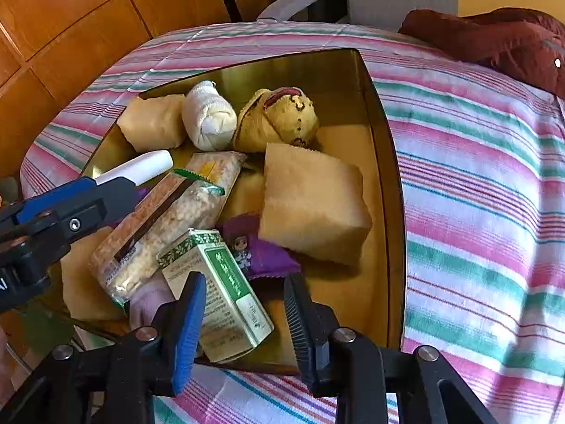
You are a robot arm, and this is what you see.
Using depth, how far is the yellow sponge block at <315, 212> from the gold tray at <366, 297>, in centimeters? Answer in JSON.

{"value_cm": 6.7}

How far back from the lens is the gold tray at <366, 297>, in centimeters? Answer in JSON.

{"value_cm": 15.7}

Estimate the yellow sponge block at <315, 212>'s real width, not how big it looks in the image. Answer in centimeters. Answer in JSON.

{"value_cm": 6.0}

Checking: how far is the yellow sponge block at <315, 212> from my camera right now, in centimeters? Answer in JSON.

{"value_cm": 14.4}

